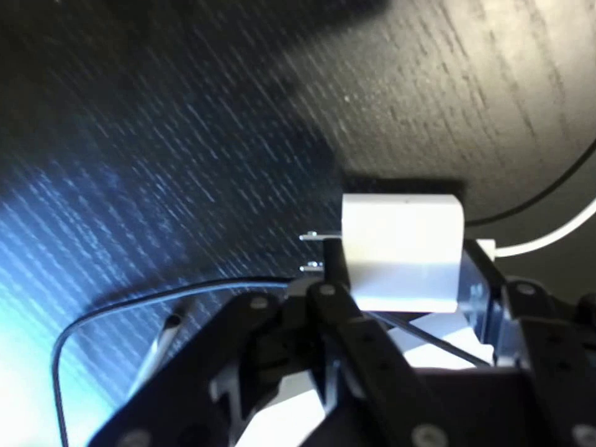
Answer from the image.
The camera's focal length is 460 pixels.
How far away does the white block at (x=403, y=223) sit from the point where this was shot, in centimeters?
Roughly 15.7 centimeters.
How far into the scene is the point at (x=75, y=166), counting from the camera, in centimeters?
18.9 centimeters.
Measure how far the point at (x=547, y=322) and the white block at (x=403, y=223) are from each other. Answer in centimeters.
I'd say 6.4 centimeters.
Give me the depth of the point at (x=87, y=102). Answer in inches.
It's roughly 7.0 inches from the lens.
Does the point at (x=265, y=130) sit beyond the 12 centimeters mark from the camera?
Yes.
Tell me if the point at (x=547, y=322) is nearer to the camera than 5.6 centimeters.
No.
